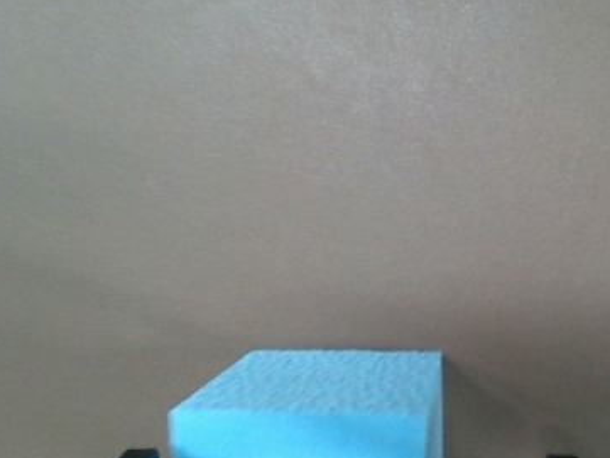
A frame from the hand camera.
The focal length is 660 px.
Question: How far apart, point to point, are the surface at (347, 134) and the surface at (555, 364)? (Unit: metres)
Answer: 0.088

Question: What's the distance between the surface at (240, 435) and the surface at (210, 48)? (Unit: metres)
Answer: 0.111

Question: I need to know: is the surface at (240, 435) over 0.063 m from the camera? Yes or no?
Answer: yes

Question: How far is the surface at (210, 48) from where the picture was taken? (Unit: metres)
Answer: 0.194

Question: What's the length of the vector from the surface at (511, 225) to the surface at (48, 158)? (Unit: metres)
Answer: 0.138

